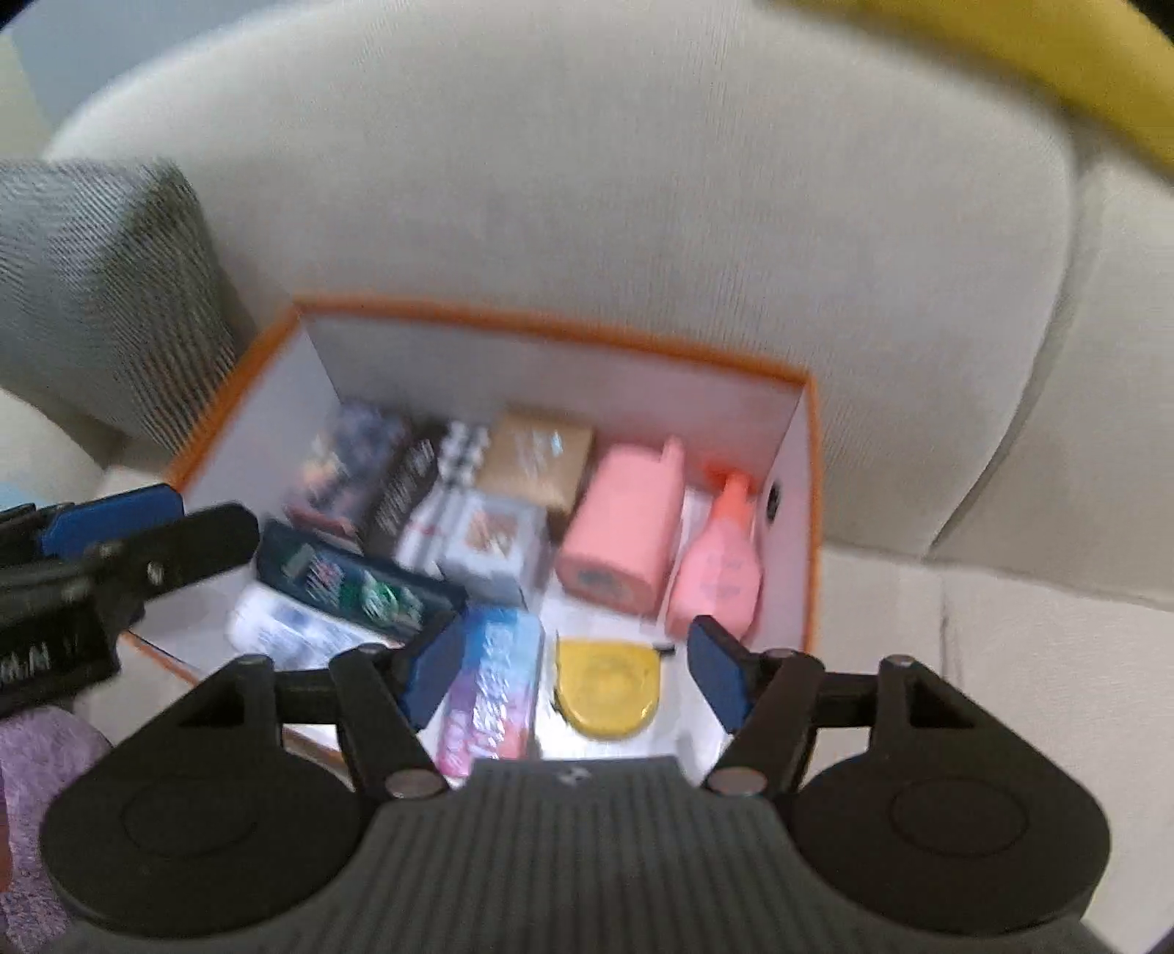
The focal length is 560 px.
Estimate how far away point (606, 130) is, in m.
0.22
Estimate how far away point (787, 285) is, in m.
0.24
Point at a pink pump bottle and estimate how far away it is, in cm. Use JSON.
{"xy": [719, 577], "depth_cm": 27.3}
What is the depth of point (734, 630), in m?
0.26
